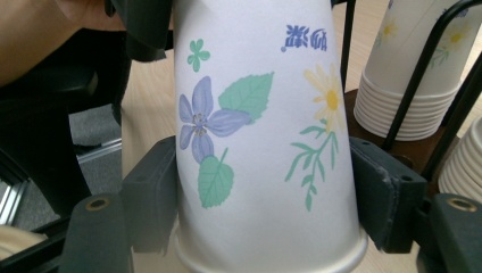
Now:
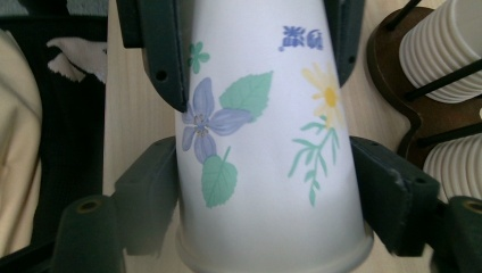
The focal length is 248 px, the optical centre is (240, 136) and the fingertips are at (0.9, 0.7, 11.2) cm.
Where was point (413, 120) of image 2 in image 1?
[404, 161]
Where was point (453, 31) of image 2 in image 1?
[377, 90]
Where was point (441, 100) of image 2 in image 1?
[414, 139]
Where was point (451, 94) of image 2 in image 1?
[418, 130]
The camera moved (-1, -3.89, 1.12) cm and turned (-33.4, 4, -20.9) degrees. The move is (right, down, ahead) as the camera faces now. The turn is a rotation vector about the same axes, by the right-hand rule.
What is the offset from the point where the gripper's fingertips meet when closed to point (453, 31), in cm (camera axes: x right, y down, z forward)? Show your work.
Same point in image 1: (377, 90)
Lens distortion: small
Without the rotation = (377, 90) rotated by (33.4, -4, 20.9) degrees = (425, -19)
Parallax in y = -19 - 31 = -50 px
Pixels from centre = -19 - 136 = -155 px
Depth = (focal length * move down - pixels from centre * move ahead) / parallax = (248 * (-3.89) - (-155) * 1.12) / (-50) = (-964.72 - (-173.6)) / (-50) = -791.12 / (-50) = 15.8 cm
Right of the camera = (x - centre x) * depth / focal length = (453 - 240) * 15.8 / 248 = 13.6 cm
Down from the camera = (y - centre y) * depth / focal length = (31 - 136) * 15.8 / 248 = -6.7 cm
Offset = (right, down, depth) - fingertips = (13.6, -6.7, 15.8) - (0.9, 0.7, 11.2) = (12.7, -7.4, 4.6) cm
Would the fingertips close on that exact spot? no
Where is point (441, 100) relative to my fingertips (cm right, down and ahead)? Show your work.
Same point in image 1: (414, 139)
Lens distortion: small
Without the rotation = (414, 139) rotated by (33.4, -4, 20.9) degrees = (418, 54)
Parallax in y = 54 - 100 = -46 px
Pixels from centre = 54 - 136 = -82 px
Depth = (focal length * move down - pixels from centre * move ahead) / parallax = (248 * (-3.89) - (-82) * 1.12) / (-46) = (-964.72 - (-91.84)) / (-46) = -872.88 / (-46) = 19.0 cm
Right of the camera ≈ 15.6 cm
Down from the camera ≈ -2.8 cm
Offset = (right, down, depth) - fingertips = (15.6, -2.8, 19.0) - (0.9, 0.7, 11.2) = (14.7, -3.5, 7.8) cm
Would the fingertips close on that exact spot? no
